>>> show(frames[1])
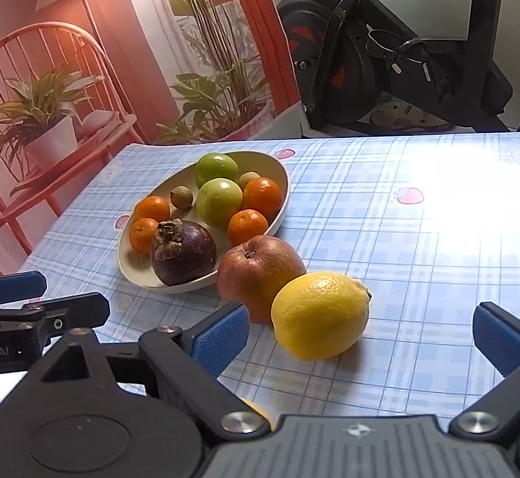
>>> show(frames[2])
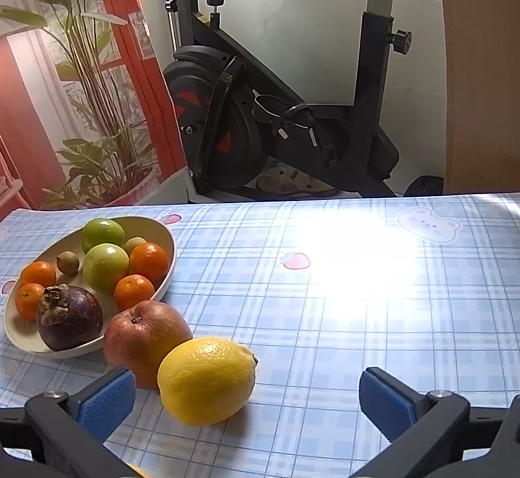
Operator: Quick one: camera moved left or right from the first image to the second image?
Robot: right
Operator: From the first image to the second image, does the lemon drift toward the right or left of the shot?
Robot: left
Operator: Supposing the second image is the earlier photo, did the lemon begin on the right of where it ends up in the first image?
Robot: no
